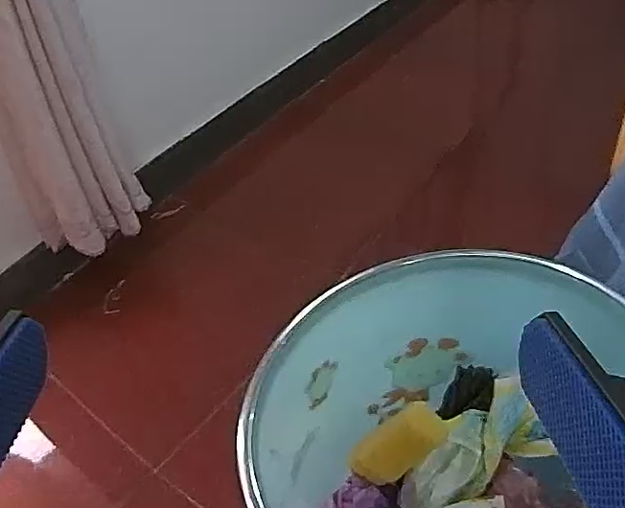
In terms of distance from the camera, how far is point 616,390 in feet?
0.29

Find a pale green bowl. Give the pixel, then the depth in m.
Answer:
(319, 415), 0.365 m

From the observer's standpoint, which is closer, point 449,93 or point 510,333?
point 510,333

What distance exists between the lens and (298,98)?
1.67 meters

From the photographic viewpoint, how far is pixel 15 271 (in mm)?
1104

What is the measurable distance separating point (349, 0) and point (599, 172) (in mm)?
920

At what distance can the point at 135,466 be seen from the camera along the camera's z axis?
920 mm

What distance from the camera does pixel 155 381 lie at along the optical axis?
3.407 feet

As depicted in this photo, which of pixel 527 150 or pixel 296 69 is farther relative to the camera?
pixel 296 69

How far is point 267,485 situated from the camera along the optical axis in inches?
10.63

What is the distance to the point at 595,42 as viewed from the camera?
175.8 centimetres

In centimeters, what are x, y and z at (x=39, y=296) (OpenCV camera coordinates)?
(-58.2, 10.8, 118.1)

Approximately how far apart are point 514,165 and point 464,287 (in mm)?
1119

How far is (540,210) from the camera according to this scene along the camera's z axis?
126.0cm

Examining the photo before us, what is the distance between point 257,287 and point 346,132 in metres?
0.55

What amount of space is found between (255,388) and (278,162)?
3.964 ft

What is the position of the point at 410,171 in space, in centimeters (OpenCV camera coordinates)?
(23.6, -19.5, 139.6)

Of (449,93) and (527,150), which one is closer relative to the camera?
(527,150)
